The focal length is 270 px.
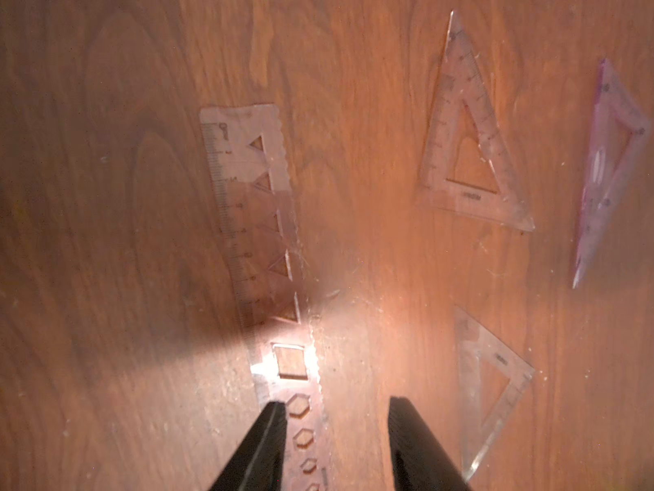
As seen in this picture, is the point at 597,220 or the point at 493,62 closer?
the point at 493,62

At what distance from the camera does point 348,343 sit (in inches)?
5.65

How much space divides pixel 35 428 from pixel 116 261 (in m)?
0.07

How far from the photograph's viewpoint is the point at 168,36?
0.11 m

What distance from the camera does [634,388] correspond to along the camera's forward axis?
8.41 inches

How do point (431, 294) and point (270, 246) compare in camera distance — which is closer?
point (270, 246)

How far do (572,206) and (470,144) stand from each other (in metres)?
0.09

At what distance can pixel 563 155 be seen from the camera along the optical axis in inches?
6.32

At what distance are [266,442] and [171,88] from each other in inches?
4.74

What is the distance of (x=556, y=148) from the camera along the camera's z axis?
159 millimetres

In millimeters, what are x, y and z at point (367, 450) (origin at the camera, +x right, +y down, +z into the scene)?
(24, 111, 156)

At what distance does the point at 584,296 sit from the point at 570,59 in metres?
0.14

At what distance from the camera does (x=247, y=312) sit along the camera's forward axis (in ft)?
0.42

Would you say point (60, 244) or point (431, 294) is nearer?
point (60, 244)

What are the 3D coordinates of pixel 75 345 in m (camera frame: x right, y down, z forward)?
(-0.100, 0.037, 0.114)

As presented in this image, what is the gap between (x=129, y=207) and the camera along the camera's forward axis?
11.3 centimetres

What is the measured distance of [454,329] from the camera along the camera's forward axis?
15.9cm
